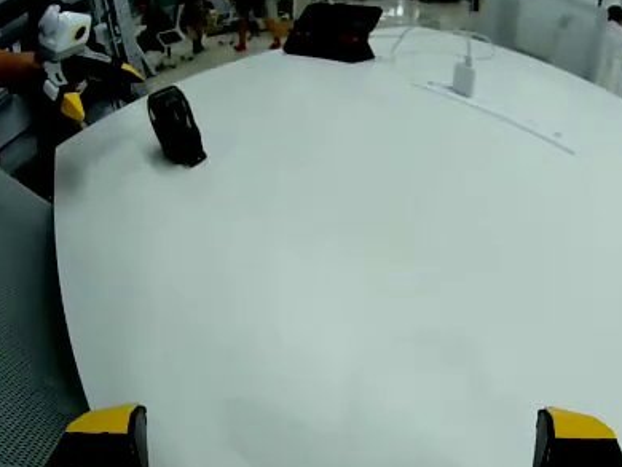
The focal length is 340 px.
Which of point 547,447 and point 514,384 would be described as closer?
point 547,447

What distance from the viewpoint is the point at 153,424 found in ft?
0.56

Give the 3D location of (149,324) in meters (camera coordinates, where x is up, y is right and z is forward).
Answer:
(-0.066, -0.122, 0.227)

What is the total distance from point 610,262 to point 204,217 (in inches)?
14.74

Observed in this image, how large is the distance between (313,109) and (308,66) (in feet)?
0.68

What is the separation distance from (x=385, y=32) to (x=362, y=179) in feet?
2.32

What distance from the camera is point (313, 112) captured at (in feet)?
1.42

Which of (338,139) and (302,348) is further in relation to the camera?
(338,139)

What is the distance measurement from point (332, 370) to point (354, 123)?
0.994 feet

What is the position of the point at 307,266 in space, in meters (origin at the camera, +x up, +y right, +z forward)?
(-0.025, -0.003, 0.248)

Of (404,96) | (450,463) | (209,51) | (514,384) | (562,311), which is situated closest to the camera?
(450,463)

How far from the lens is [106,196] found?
364 millimetres

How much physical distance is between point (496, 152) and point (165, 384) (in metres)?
0.39

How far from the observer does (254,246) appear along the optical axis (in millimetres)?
270

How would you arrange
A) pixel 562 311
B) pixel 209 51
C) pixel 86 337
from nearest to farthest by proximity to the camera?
pixel 562 311 → pixel 86 337 → pixel 209 51

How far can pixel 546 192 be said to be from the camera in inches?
11.09

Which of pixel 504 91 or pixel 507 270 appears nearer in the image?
pixel 507 270

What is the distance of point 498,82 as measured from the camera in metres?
0.50

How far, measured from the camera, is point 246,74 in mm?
603

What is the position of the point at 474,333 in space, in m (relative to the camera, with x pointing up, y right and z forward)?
(-0.065, 0.105, 0.193)

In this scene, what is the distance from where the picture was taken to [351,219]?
0.28 metres

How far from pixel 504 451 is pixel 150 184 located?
41.2 cm

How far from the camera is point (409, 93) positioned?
0.46 metres
